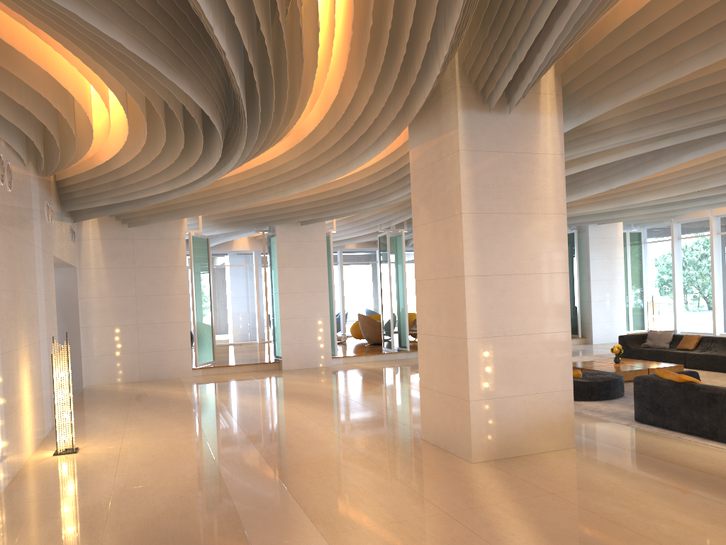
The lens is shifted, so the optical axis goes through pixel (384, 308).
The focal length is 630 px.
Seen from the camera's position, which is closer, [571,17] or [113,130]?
[571,17]

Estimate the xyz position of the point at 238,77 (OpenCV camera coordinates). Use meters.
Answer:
(-1.21, -1.91, 5.21)

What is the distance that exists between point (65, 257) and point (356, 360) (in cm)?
732

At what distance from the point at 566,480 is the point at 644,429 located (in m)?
2.33

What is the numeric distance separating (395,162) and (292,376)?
5831mm

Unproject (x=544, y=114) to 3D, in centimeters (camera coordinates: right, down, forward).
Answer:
(167, -203, 658)

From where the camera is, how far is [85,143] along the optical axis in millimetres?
8957

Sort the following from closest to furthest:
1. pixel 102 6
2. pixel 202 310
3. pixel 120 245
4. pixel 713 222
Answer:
1. pixel 102 6
2. pixel 120 245
3. pixel 202 310
4. pixel 713 222

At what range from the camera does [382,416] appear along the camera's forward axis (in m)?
8.97

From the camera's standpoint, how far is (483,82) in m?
5.97

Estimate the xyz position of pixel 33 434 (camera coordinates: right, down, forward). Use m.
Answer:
(-4.32, 1.55, 7.74)

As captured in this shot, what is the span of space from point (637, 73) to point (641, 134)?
1920 millimetres

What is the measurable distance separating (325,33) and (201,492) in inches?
183

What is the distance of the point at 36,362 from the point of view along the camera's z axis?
8185 millimetres

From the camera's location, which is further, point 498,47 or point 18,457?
point 18,457

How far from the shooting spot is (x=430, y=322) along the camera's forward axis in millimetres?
7066

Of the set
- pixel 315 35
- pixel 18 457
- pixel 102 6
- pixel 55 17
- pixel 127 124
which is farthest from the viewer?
pixel 127 124

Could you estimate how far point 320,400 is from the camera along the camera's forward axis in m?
10.6

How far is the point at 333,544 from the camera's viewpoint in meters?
4.39

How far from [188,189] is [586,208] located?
9.42 m

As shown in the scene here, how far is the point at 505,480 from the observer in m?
5.70

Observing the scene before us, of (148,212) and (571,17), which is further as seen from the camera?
(148,212)

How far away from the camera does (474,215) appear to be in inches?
248
